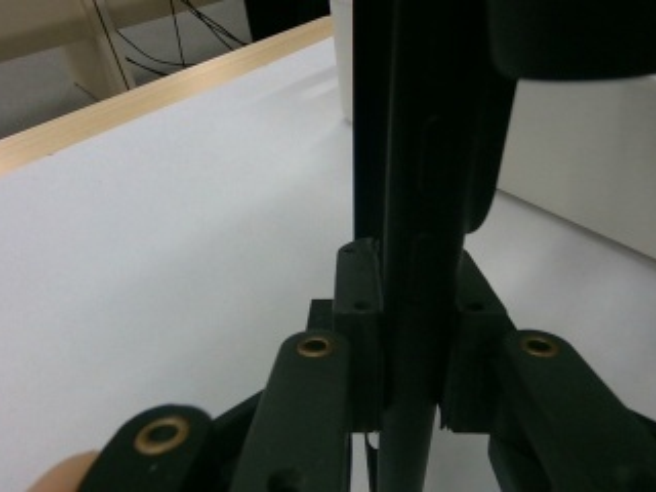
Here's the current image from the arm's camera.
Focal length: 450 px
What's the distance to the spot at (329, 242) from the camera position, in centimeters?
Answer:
roughly 25.8 centimeters
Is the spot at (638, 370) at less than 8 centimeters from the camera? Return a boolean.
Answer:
false
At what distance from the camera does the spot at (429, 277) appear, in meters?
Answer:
roughly 0.069 meters
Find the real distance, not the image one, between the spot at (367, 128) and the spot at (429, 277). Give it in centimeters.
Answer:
roughly 3.6 centimeters
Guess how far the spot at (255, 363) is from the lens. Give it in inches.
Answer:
roughly 8.0 inches
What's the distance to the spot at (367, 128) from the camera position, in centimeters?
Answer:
roughly 8.9 centimeters
